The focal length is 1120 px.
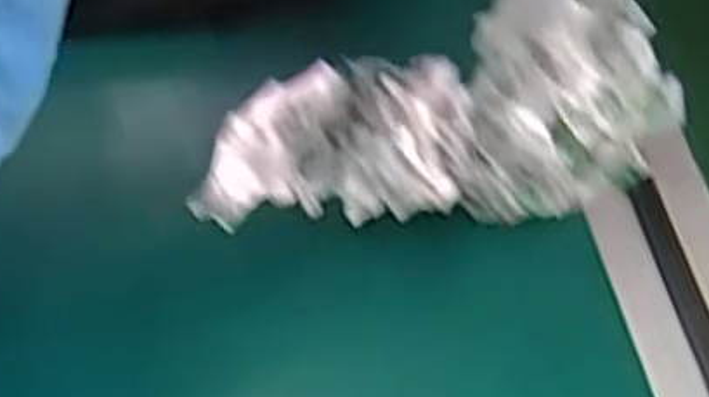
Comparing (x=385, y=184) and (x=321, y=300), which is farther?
(x=321, y=300)

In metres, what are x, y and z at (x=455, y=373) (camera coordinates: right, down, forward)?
(0.040, 0.070, 0.443)

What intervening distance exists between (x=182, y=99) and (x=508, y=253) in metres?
0.133

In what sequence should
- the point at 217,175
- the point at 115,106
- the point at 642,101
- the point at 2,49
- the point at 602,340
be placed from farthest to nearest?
the point at 602,340
the point at 115,106
the point at 642,101
the point at 217,175
the point at 2,49

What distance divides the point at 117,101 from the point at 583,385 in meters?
0.217

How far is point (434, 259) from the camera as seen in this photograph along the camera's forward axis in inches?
16.44

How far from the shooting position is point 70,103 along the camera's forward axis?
15.70 inches

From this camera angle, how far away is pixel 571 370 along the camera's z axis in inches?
17.71

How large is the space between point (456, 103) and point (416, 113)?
16 millimetres

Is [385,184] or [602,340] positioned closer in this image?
[385,184]

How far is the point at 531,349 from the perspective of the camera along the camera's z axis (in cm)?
44.4

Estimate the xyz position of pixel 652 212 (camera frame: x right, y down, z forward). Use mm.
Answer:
(92, 4, 342)

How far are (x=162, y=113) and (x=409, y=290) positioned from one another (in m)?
0.113

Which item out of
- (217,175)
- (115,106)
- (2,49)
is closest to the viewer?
(2,49)

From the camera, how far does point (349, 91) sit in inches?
13.27

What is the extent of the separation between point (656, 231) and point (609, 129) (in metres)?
0.039

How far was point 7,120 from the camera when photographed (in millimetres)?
280

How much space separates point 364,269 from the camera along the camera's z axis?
41.8 cm

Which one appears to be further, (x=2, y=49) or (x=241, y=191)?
(x=241, y=191)

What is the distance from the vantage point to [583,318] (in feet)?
1.443

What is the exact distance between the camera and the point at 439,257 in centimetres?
41.7

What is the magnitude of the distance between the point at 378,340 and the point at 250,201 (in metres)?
0.138

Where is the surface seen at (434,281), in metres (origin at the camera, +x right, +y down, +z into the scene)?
(0.030, 0.032, 0.423)
